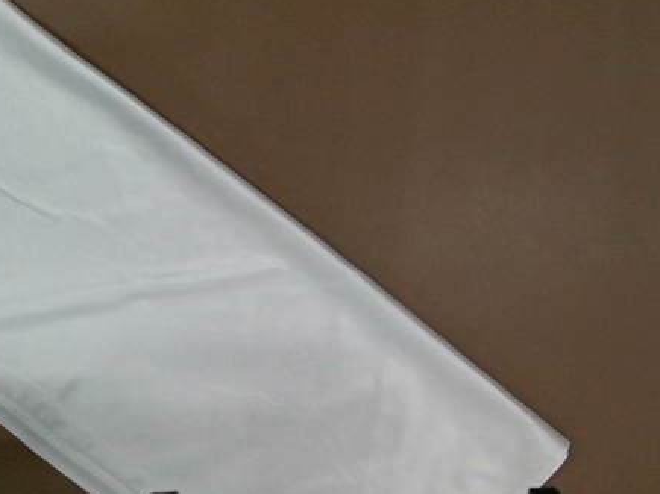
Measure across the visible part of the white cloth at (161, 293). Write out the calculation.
Physical size ≈ 29.3 cm
Opposite edges: (37, 454), (246, 185)
Size in pixels = √((246 − 37)² + (454 − 185)²) = 341 px
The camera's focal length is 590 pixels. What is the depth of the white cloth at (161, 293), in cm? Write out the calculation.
Depth = focal length × physical size / size in pixels = 590 × 29.3 / 341 = 50.7 cm
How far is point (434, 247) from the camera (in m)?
0.488
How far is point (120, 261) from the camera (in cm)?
49.2
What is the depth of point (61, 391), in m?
0.497
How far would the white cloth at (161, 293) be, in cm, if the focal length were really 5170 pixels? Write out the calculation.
Depth = focal length × physical size / size in pixels = 5170 × 29.3 / 341 = 444.2 cm
